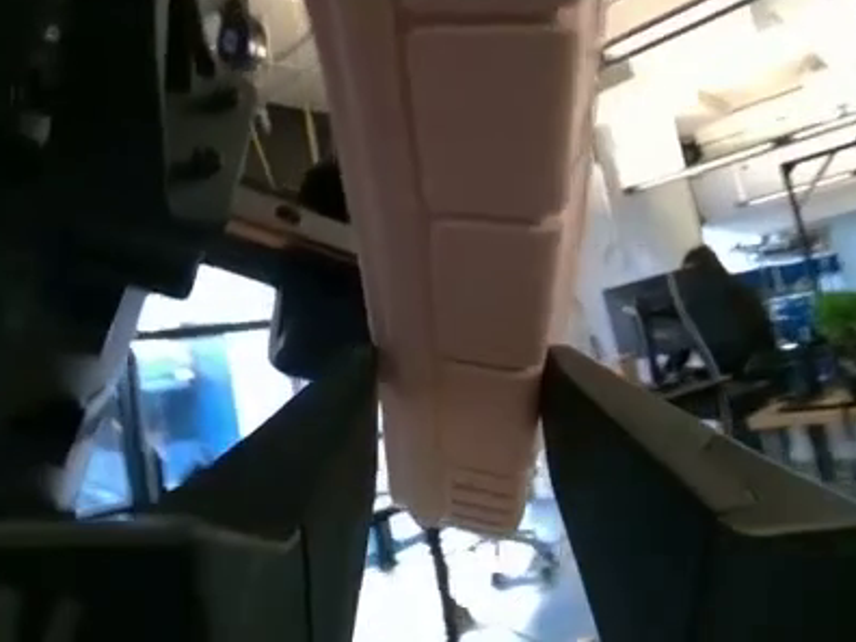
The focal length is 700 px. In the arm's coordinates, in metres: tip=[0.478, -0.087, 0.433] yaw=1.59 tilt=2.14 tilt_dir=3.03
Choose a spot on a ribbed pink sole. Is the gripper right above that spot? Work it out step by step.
Ribbed pink sole: pixel (463, 189)
Going straight down, the gripper lands at: (472, 393)
Error right in the picture ≈ 0.001 m
Error up in the picture ≈ -0.031 m (measured in the arm's xy plane; from this camera angle, the point appears above the landing spot)
Picture right, in the arm's axes = (cos(yaw), sin(yaw)) = (cos(1.59), sin(1.59)) = (-0.019, 1.000)
Picture up, in the arm's axes = (-sin(yaw), cos(yaw)) = (-1.000, -0.019)
Move = error right × picture right + error up × picture up = 0.001 × (-0.019, 1.000) + (-0.031) × (-1.000, -0.019) = (0.031, 0.002) m
Goal = tip + move = (0.478, -0.087) + (0.031, 0.002) = (0.509, -0.085) m
Distance to move = √(0.031² + 0.002²) = 0.031 m
Lined up (within 0.02 m)? 0.031 ≥ 0.02, so no
